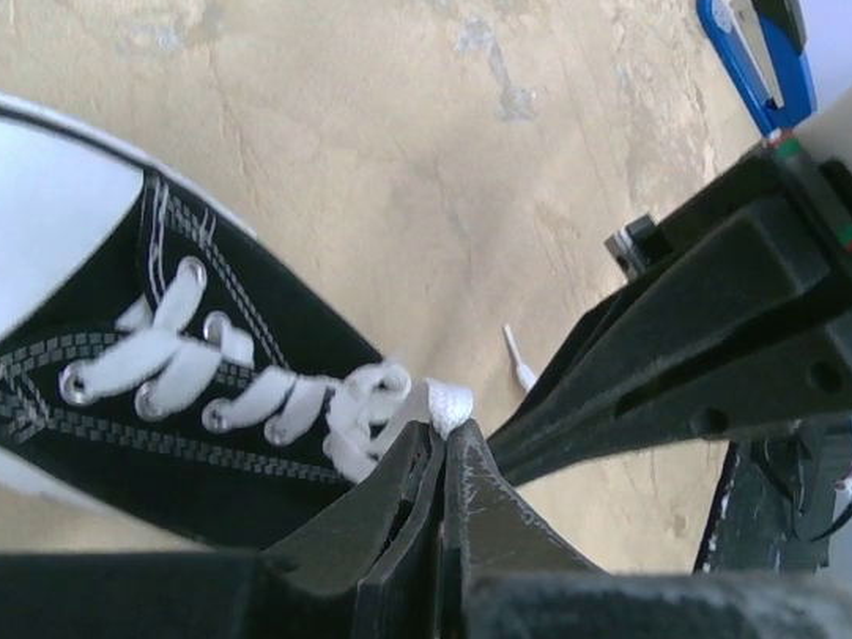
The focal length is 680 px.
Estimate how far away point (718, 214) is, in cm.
16.8
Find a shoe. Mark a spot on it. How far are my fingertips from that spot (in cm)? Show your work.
Where the fingertips would meet: pixel (445, 436), depth ≈ 14.8 cm
Shoe: pixel (51, 302), depth ≈ 15.1 cm
Ahead = object depth − fingertip depth = 15.1 − 14.8 = 0.3 cm
Right of the fingertips ≈ -8.9 cm
Down from the fingertips ≈ -2.9 cm
Total distance = √(ahead² + right² + down²) = √(0.3² + (-8.9)² + (-2.9)²) = 9.4 cm
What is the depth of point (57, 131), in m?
0.163
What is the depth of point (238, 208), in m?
0.228
